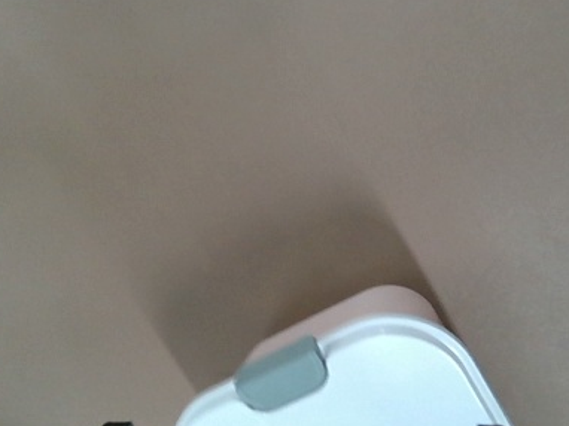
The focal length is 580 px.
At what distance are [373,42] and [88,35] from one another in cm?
24.3

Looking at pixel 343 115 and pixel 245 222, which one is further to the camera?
pixel 245 222

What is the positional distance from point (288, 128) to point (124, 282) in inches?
8.53

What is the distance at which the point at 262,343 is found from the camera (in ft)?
1.733

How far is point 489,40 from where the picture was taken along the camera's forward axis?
1.494 ft

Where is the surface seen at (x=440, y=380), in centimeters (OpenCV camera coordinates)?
(10.3, 11.1, 36.9)

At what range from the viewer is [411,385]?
1.223 feet

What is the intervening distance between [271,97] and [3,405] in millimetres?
429

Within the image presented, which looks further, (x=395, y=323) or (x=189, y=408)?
(x=189, y=408)

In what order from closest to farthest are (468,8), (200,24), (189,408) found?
(189,408) < (468,8) < (200,24)

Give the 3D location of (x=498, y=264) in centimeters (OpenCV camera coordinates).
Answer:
(18.9, 4.5, 49.3)

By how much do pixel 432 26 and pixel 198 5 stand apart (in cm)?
19.3

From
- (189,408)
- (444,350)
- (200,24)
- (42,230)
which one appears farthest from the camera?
(42,230)

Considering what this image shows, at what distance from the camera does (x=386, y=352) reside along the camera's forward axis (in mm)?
369

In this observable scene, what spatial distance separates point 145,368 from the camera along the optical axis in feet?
1.906

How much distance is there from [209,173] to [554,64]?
30.5cm

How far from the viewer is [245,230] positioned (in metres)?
0.529

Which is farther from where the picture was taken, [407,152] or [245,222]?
[245,222]

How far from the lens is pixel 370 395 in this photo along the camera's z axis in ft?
1.244

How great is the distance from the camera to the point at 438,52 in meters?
0.465

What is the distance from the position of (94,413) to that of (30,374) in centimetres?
7.5

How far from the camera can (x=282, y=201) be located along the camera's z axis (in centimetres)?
51.7

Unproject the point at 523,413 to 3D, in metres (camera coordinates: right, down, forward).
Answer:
(0.227, 0.190, 0.520)
